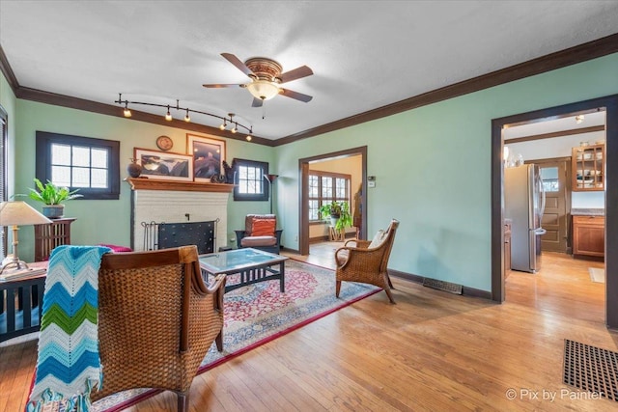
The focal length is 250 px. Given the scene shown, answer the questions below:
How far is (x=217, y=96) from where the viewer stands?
12.2 feet

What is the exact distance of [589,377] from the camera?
1.75m

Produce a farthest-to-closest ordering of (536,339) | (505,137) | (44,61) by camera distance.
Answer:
(505,137) > (44,61) > (536,339)

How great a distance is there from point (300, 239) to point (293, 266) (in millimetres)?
1178

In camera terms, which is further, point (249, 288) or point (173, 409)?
point (249, 288)

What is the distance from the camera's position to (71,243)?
3854 mm

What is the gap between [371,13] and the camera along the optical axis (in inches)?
81.0

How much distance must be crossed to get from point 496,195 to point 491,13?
1.89 metres

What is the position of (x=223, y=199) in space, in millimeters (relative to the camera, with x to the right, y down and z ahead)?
(-1797, -142, 5336)

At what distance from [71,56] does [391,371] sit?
4275 millimetres

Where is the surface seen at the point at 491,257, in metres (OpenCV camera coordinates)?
(2.22, 0.62, 3.09)

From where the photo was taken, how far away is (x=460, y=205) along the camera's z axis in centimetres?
336

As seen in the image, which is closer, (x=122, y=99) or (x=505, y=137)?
(x=122, y=99)

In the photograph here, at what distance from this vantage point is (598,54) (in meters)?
2.44

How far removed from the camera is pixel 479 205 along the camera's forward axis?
3189mm

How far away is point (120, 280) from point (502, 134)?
3.96m

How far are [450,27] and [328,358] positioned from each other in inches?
117

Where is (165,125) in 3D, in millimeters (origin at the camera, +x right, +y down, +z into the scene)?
(-2652, -1482, 4691)

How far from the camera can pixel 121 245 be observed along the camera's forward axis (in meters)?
4.29

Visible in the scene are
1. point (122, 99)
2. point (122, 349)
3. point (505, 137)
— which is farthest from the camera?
point (505, 137)

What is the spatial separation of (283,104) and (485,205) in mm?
3164

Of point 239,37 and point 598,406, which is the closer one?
point 598,406

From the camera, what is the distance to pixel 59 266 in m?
1.16
